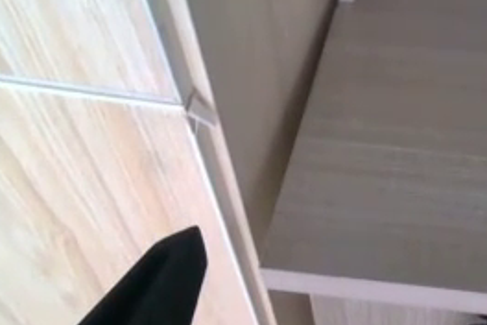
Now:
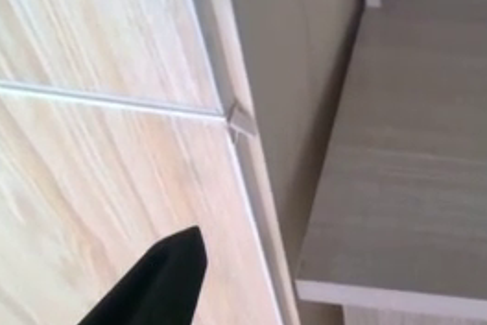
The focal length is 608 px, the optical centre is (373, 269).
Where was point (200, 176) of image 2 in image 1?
[163, 165]
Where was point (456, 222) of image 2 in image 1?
[420, 212]
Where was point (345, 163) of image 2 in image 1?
[313, 154]
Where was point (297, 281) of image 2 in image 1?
[263, 270]
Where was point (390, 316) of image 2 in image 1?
[356, 306]
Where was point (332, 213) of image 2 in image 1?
[298, 203]
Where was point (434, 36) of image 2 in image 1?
[406, 29]
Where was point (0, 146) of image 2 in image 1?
out of view
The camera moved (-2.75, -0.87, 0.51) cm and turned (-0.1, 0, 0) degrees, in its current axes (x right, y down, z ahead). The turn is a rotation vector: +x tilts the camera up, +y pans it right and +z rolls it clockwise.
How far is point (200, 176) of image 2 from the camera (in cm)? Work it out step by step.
Match in image 1: (163, 165)
Lens distortion: small
Corrected for the turn = (163, 165) rotated by (0.1, 0, 0) degrees = (163, 164)
Shift in x = 163 - 200 = -37 px
Pixels from centre = 163 - 373 = -210 px
Depth = (focal length · move right - pixels from centre · move ahead) / shift = (608 · (-2.75) - (-210) · 0.51) / (-37) = (-1672 - (-107.1)) / (-37) = -1564.9 / (-37) = 42.3 cm
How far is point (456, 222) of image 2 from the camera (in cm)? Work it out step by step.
Match in image 1: (420, 212)
Lens distortion: small
Corrected for the turn = (420, 212) rotated by (0.1, 0, 0) degrees = (420, 211)
Shift in x = 420 - 456 = -36 px
Pixels from centre = 420 - 373 = 47 px
Depth = (focal length · move right - pixels from centre · move ahead) / shift = (608 · (-2.75) - 47 · 0.51) / (-36) = (-1672 - 23.97) / (-36) = -1695.97 / (-36) = 47.1 cm
